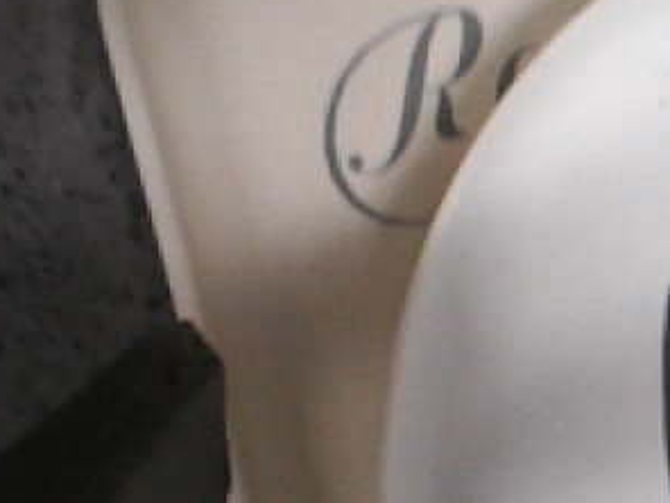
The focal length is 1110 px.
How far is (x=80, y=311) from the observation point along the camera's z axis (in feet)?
0.546

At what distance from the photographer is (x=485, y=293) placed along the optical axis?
0.172 metres

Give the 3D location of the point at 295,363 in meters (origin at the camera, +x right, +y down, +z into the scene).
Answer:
(-0.006, 0.017, 0.171)

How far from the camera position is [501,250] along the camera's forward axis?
0.171 meters

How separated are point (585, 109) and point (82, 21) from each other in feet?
0.253

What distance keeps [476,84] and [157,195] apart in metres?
0.054

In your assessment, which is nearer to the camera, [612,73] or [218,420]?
[218,420]

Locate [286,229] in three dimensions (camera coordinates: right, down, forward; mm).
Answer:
(-7, -3, 171)

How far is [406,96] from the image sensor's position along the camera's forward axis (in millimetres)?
175

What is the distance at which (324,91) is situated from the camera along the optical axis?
0.567ft

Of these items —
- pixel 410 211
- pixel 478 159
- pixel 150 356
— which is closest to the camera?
pixel 150 356

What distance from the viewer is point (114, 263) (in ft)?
0.551

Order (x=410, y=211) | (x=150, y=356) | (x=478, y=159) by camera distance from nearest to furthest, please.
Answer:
(x=150, y=356), (x=478, y=159), (x=410, y=211)

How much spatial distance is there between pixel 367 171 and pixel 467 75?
0.075 feet

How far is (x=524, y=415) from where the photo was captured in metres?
0.177

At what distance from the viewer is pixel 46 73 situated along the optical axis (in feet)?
0.546

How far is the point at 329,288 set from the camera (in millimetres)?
172

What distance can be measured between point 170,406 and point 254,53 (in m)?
0.081

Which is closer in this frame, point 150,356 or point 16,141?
point 150,356

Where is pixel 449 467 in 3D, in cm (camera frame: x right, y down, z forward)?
(1.8, 3.3, 17.3)

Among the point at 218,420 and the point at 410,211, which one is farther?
the point at 410,211

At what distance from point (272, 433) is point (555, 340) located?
0.153 feet

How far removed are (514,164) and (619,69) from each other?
0.079 ft
